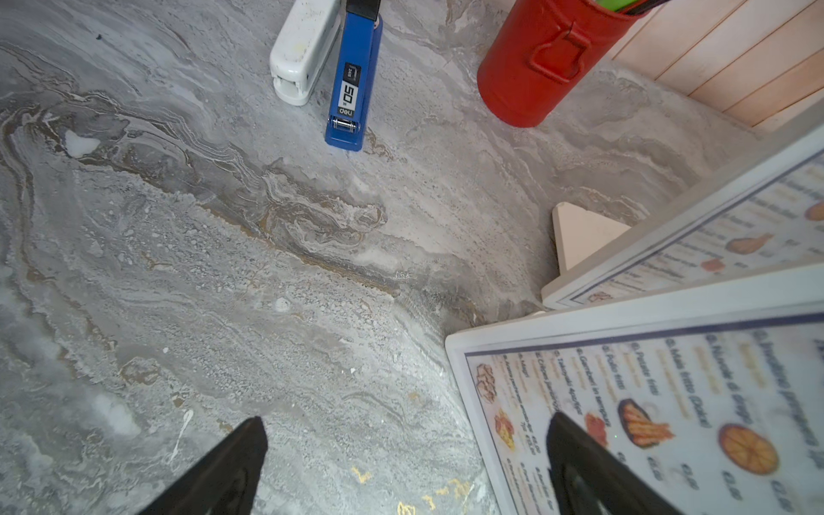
Would you agree or disagree with calling it a mistake to say the red pencil cup @ (x=556, y=36) is left of the gripper from the camera's view?
Agree
When painting this scene from back to front, would the red pencil cup @ (x=556, y=36) be painted before the menu @ (x=702, y=403)?
Yes
If the red pencil cup @ (x=556, y=36) is the target, is a rightward correction in the camera view the wrong move?
No
